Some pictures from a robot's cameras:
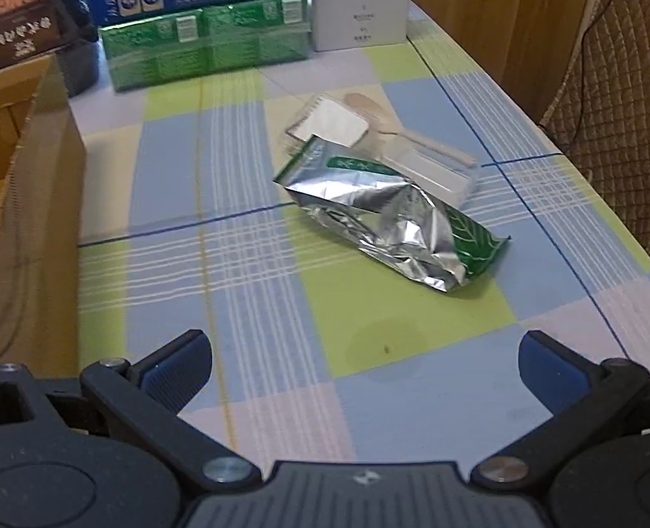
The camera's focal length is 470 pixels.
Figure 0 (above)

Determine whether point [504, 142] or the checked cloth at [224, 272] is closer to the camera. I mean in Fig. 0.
the checked cloth at [224, 272]

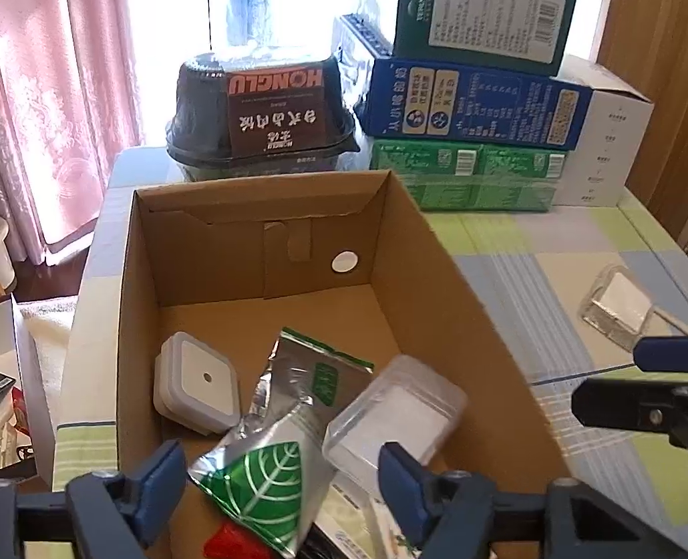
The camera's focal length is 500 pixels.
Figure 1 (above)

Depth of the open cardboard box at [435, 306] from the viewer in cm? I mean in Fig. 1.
roughly 35.4 centimetres

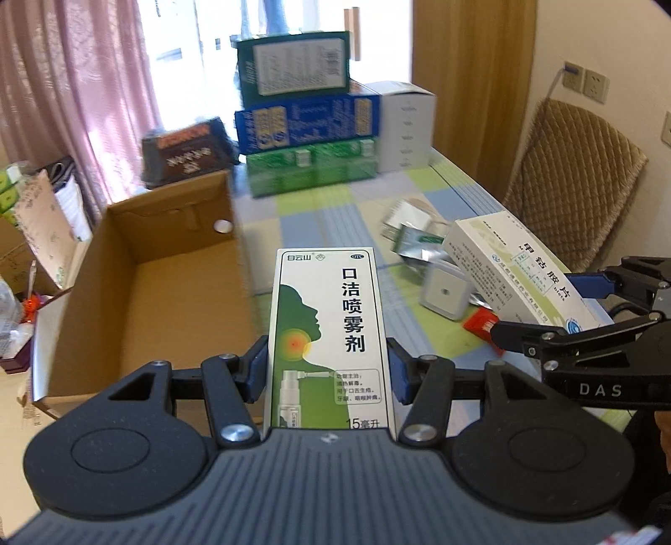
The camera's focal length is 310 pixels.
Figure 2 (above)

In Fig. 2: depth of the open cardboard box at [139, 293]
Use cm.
roughly 42.6 centimetres

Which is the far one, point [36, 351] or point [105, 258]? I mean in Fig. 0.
point [105, 258]

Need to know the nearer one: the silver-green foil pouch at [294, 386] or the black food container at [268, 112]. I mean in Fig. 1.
the silver-green foil pouch

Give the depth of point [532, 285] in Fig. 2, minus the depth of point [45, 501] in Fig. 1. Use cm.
7.8 centimetres

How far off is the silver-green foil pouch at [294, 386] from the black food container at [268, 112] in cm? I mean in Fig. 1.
roughly 28.0 centimetres

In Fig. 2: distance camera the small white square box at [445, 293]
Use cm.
roughly 37.3 centimetres

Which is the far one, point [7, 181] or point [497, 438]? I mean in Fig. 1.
point [7, 181]

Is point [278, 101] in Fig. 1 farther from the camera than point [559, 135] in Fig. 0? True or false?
false

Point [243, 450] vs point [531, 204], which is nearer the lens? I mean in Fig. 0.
point [243, 450]

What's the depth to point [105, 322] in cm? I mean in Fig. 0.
roughly 34.5 centimetres

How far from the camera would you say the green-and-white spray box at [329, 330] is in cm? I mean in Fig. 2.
roughly 13.3 centimetres

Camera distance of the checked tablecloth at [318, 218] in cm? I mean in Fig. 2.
roughly 55.1 centimetres

